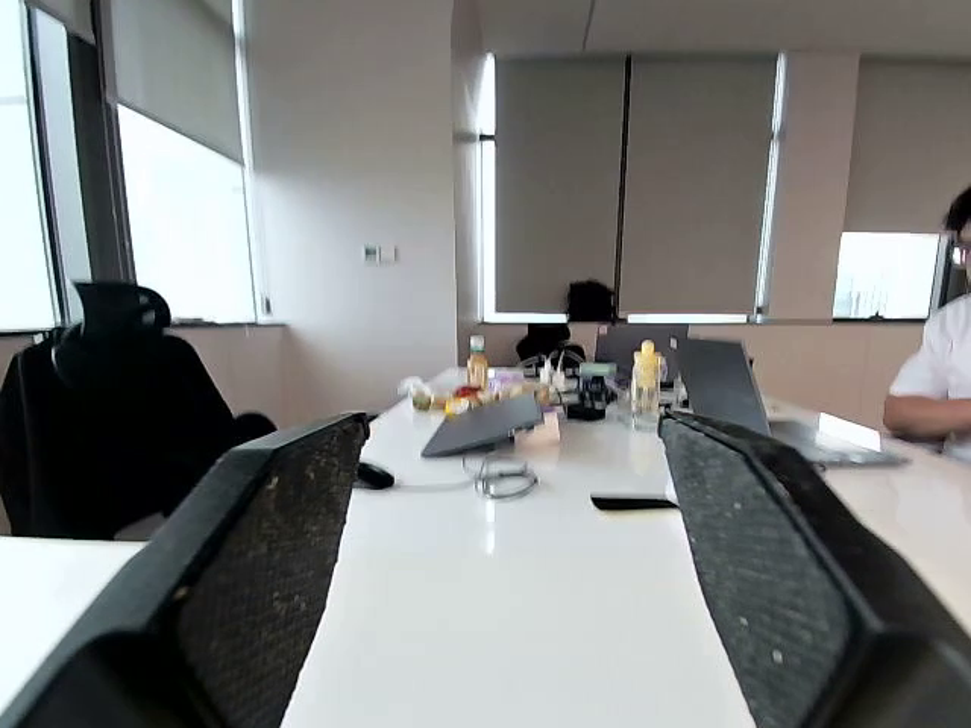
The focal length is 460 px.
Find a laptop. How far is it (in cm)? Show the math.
Location: (480, 428)
Endpoints: (427, 444), (540, 411)
Size in pixels = √((540 - 427)² + (444 - 411)²) = 118 px
Real size ≈ 23.2 cm
Depth = focal length × real size / size in pixels = 460 × 23.2 / 118 = 90.4 cm
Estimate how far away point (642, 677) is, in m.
0.338
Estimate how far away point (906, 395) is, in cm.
113.6
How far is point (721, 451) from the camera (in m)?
0.073
